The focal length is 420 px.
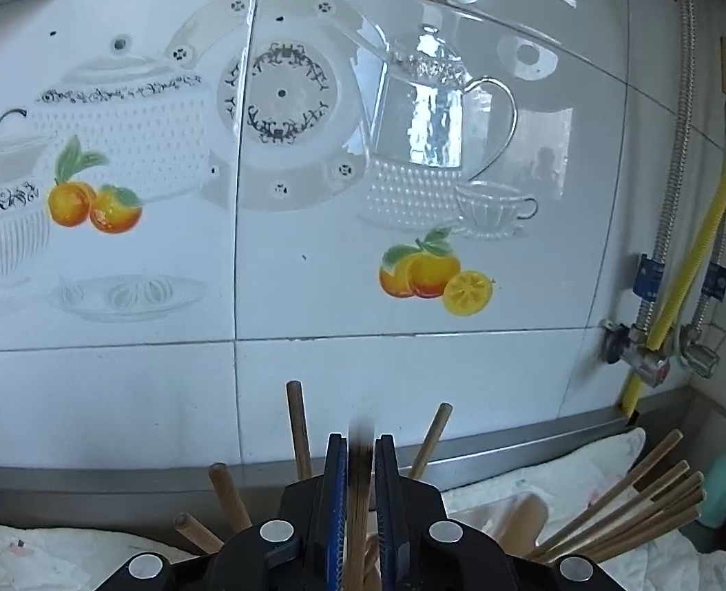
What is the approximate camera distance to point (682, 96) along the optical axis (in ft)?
0.93

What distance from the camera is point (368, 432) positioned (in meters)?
0.34

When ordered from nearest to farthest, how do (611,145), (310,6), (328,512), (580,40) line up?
(328,512) < (310,6) < (580,40) < (611,145)

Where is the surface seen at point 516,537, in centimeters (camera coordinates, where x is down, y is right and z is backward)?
(17.3, 11.3, -25.7)

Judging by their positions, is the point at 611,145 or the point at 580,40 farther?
the point at 611,145

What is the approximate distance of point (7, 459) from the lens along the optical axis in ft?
0.79

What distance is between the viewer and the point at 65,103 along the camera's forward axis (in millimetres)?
194

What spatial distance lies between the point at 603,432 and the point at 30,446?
0.58 m

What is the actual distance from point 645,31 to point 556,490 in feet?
1.68

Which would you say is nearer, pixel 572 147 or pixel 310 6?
pixel 310 6

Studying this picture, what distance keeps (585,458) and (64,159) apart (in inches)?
21.66

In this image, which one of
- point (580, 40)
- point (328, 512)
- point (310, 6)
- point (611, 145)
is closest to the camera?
point (328, 512)

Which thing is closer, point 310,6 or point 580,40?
point 310,6

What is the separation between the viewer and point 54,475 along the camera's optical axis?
25.3 centimetres

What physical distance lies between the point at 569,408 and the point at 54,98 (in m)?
0.54

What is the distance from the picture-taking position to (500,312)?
1.133 feet

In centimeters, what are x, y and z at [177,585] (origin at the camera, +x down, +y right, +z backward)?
(5.6, -3.7, -6.3)

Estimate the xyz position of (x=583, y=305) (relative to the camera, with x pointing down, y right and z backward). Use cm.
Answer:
(0.5, 21.7, -37.8)

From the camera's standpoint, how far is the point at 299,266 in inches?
11.01

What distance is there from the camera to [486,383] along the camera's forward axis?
0.37m

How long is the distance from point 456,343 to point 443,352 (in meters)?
0.01

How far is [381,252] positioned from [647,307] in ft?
0.94

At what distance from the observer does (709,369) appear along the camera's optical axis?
0.38 meters
